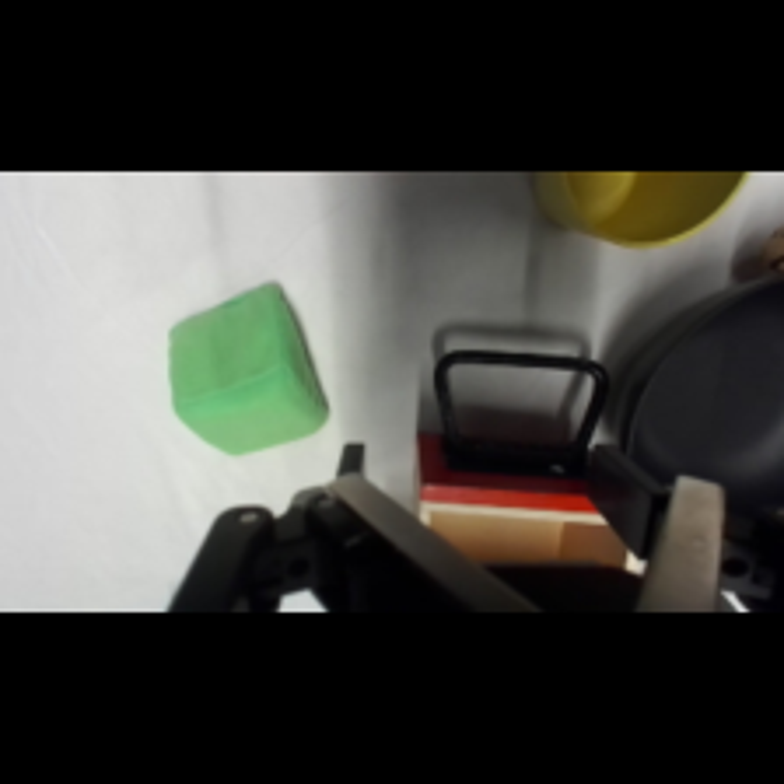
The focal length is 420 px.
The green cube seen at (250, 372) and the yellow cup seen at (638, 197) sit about 9.6 inches from each other.
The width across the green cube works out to 3.4 inches.
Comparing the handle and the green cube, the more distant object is the handle.
